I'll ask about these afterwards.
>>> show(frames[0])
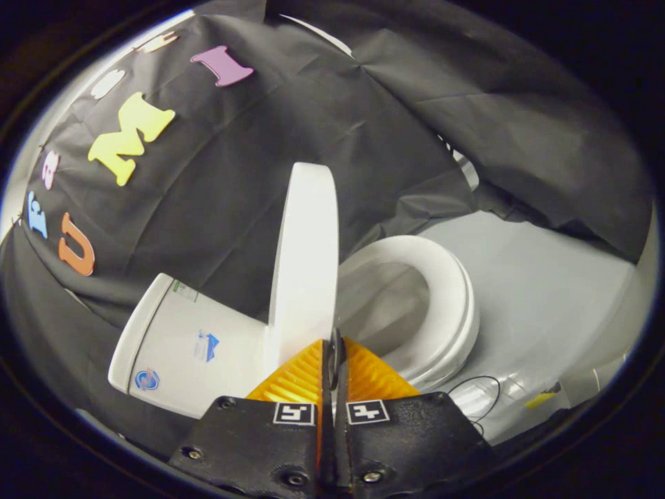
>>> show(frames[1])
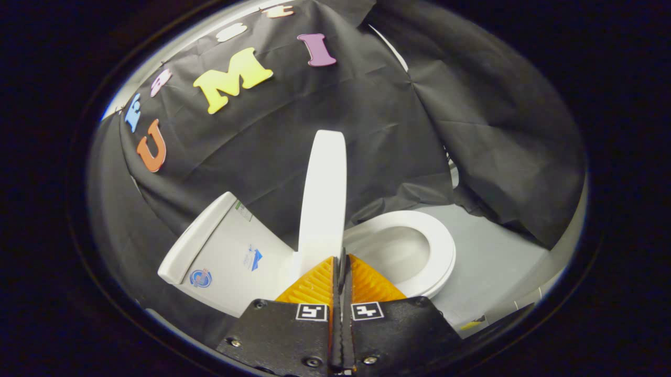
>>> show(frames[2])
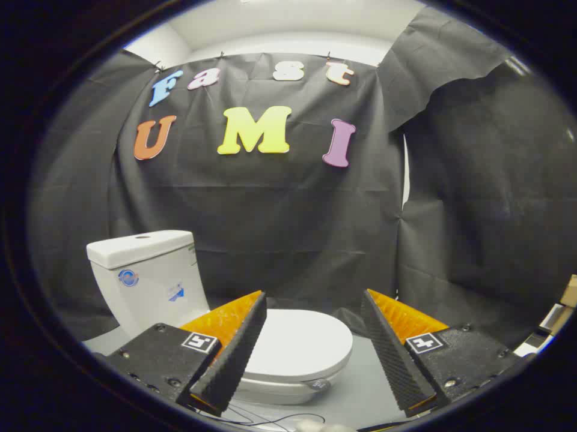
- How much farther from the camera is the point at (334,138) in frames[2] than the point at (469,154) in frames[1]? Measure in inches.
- 12.2 inches
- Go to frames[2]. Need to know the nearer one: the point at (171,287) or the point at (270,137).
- the point at (171,287)
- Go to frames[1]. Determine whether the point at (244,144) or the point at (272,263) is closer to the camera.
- the point at (272,263)
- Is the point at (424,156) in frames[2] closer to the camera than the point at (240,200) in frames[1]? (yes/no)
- yes
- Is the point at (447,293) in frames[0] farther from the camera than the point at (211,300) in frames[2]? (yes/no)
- no
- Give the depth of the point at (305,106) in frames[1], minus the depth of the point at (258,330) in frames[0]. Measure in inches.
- 8.2 inches
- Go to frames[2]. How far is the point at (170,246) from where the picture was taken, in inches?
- around 18.2 inches
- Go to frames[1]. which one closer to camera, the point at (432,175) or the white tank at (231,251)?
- the white tank at (231,251)
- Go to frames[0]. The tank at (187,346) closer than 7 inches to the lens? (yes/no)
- no
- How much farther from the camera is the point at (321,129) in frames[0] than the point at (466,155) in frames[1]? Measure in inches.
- 5.2 inches
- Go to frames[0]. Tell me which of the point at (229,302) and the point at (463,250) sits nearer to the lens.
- the point at (463,250)
